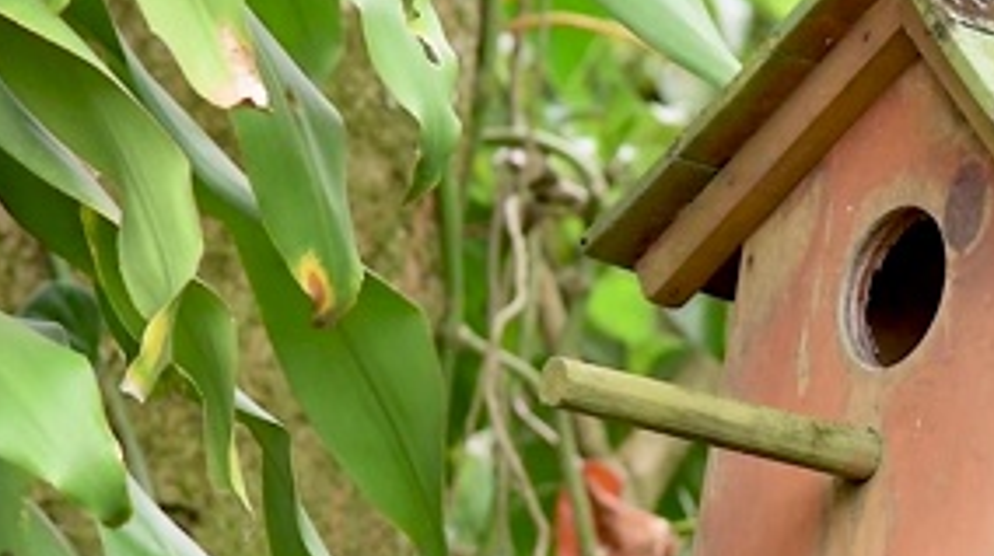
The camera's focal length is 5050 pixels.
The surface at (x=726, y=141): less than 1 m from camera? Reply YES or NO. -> NO.
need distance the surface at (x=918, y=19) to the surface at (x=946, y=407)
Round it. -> ~0.1 m.
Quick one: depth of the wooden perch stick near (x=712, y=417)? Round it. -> ~1.3 m.
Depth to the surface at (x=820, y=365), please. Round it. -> ~1.4 m.
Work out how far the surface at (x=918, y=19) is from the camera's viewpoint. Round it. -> ~1.4 m.
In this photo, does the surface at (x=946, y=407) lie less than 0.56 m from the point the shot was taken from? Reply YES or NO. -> NO.
